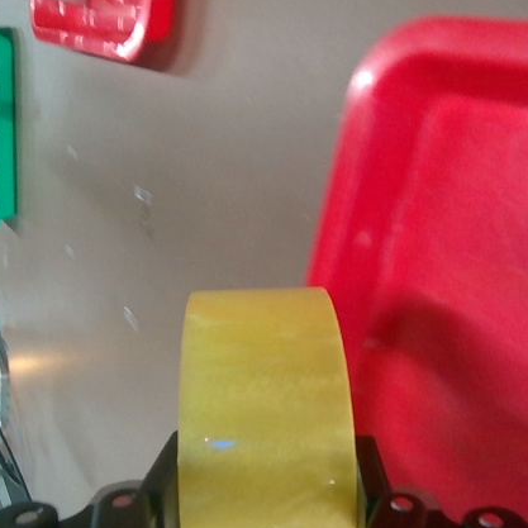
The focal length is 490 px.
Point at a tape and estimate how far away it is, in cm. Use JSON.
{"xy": [269, 462], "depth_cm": 12.8}
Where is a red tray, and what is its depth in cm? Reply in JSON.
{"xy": [513, 260], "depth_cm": 19.9}
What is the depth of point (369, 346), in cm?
26.1
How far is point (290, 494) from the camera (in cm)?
12.7
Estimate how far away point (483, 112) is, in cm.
20.1
